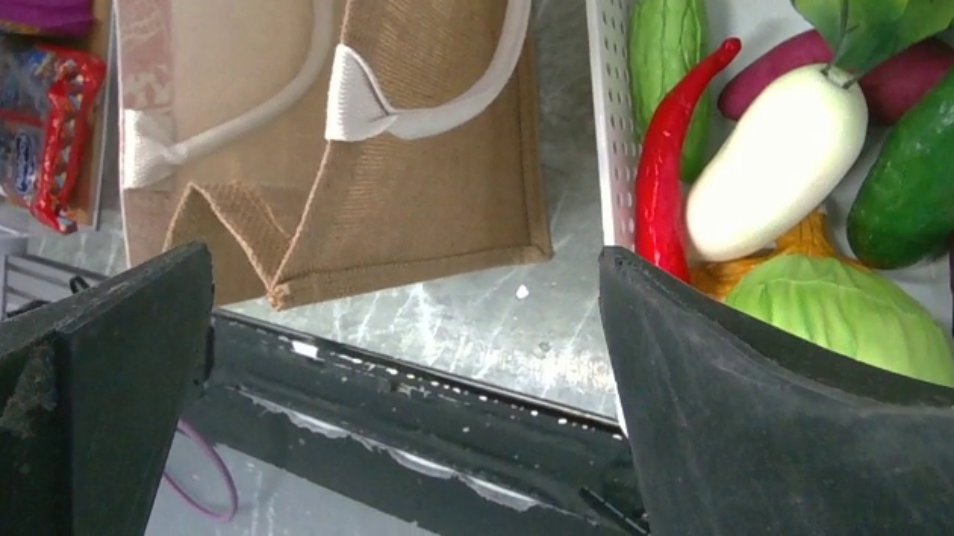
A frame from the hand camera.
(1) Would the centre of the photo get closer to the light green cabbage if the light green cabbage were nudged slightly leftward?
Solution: Yes.
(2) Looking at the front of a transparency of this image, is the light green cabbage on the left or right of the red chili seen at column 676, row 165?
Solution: Right.
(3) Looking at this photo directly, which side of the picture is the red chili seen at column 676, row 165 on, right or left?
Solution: Right.
